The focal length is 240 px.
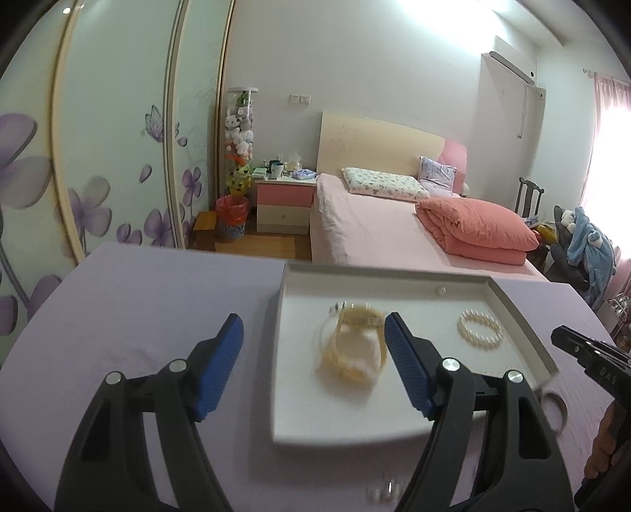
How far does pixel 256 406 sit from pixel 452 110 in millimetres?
2654

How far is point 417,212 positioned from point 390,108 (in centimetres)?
107.7

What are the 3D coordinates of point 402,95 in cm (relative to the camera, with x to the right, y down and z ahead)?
(79.5, -146.2, 173.4)

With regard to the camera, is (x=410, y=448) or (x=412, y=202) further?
(x=412, y=202)

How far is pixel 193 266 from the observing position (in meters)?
0.319

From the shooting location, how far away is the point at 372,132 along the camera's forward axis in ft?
6.130

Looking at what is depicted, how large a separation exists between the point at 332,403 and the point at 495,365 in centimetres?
20.7

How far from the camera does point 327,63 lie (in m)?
1.578

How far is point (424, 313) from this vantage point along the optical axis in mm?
289

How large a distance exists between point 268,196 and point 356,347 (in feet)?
5.746

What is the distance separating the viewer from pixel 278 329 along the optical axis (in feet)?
0.699

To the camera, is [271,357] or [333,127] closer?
[271,357]

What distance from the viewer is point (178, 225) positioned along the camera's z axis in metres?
1.340

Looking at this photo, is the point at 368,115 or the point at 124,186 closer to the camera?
the point at 124,186

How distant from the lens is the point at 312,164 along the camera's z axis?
2.054 m

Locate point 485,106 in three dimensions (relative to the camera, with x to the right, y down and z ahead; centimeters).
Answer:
(183.0, -160.9, 172.2)

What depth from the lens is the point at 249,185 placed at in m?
1.917

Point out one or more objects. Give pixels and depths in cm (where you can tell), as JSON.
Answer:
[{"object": "thin silver bangle", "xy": [339, 307]}, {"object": "small pearl earring", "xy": [441, 290], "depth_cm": 32.2}, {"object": "pearl bracelet", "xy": [479, 329]}, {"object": "white tray", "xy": [513, 311], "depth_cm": 26.2}, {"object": "cream watch", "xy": [355, 351], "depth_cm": 23.1}, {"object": "ring", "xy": [554, 406]}]
